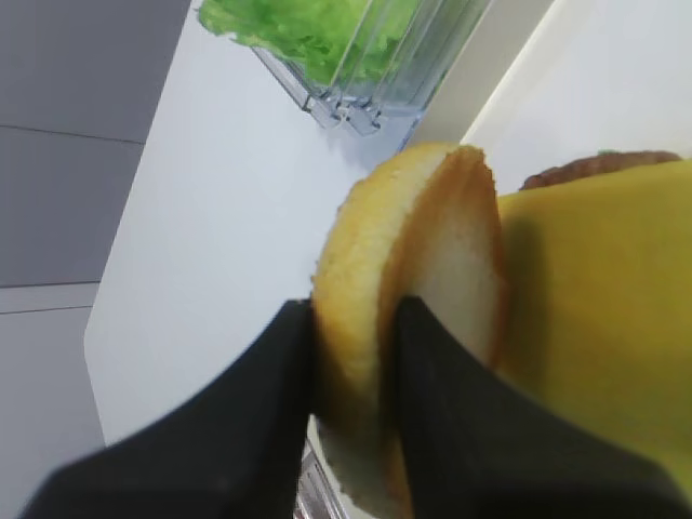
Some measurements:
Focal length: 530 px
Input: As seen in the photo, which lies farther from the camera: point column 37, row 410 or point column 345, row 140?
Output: My answer is point column 37, row 410.
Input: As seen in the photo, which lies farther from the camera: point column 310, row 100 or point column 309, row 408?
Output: My answer is point column 310, row 100.
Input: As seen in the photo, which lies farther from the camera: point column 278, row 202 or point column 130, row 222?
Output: My answer is point column 130, row 222.
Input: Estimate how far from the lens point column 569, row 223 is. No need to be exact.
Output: Estimated at 161 mm.
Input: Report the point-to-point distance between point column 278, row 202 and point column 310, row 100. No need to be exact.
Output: I get 149 mm.
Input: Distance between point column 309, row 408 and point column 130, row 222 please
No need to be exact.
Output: ~551 mm
